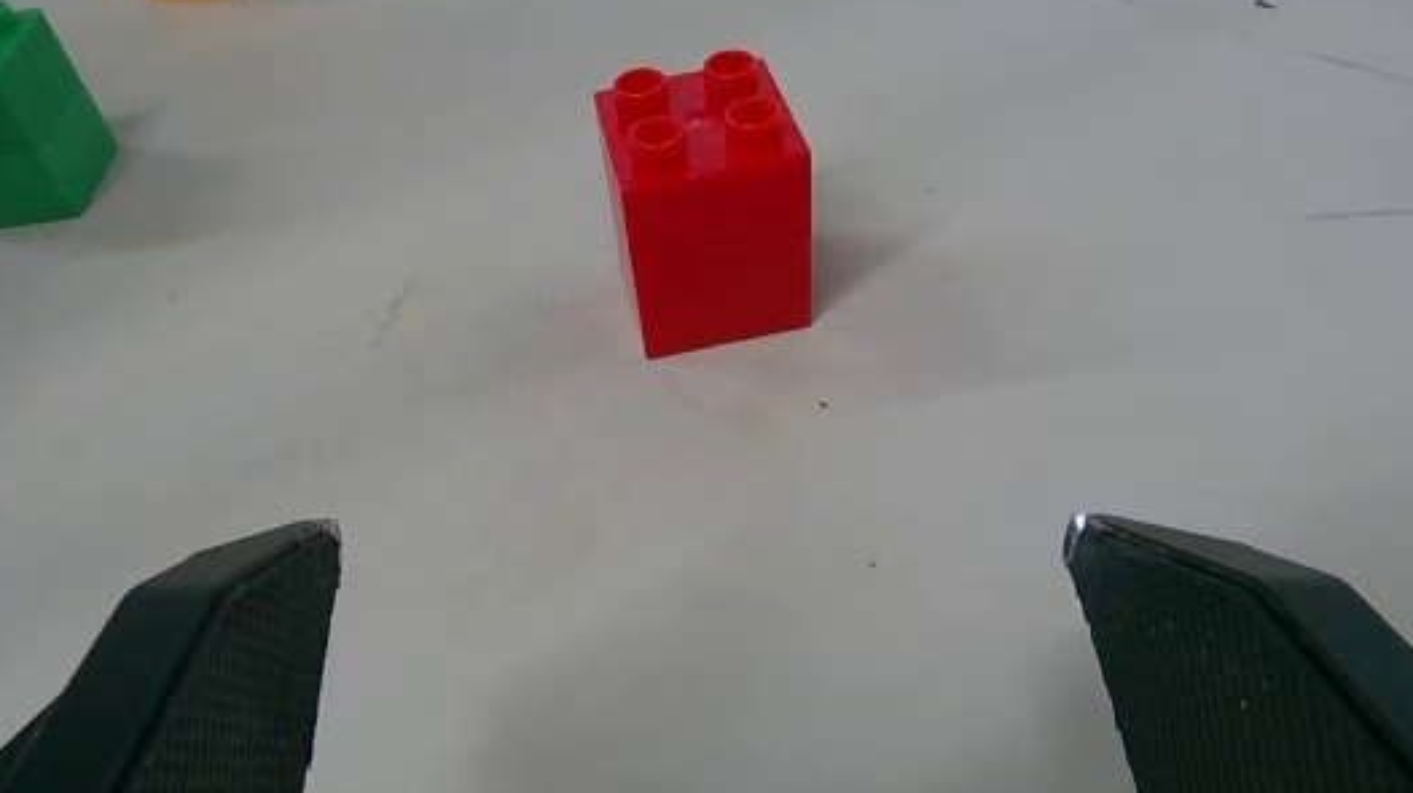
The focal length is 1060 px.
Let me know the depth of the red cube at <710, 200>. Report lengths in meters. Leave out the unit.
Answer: 0.162
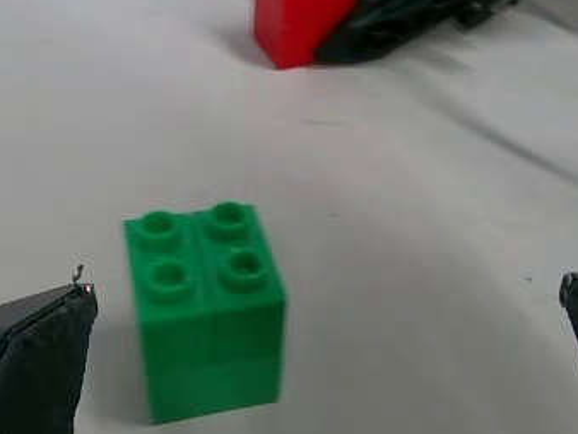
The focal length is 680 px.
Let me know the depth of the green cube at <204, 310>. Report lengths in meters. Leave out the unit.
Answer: 0.135
